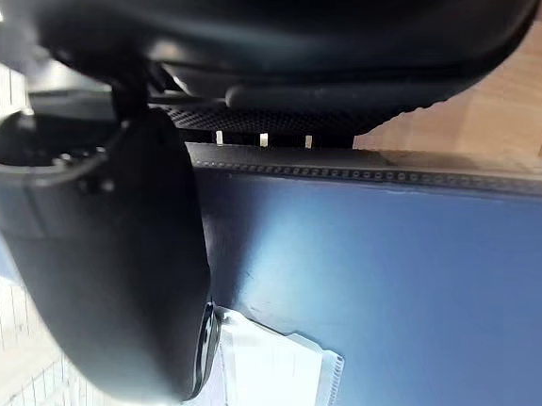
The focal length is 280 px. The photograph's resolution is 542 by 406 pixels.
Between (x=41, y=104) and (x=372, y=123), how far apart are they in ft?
0.24

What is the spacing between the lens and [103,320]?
0.212ft

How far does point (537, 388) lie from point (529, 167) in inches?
2.04

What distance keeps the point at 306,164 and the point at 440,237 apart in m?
0.04

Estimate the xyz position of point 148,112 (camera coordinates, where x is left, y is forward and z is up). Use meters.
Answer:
(0.022, 0.052, 0.016)

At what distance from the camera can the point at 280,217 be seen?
7.0 centimetres

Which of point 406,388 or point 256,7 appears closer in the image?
point 256,7

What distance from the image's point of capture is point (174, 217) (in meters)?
0.06

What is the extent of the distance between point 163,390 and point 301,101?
0.08 metres

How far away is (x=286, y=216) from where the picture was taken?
0.07 meters

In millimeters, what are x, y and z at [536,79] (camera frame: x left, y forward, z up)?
(-434, 472, 202)

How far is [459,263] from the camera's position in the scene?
6.3 centimetres

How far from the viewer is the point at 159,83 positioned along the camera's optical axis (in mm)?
58

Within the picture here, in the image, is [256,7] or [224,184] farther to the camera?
[224,184]

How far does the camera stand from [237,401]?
0.343ft

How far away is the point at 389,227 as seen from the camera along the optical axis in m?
0.06

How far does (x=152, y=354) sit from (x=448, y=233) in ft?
0.25

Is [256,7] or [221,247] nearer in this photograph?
[256,7]

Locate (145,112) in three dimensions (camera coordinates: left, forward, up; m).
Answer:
(0.022, 0.051, 0.016)

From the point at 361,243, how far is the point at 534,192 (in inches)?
1.32

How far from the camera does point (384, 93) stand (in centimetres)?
6.6
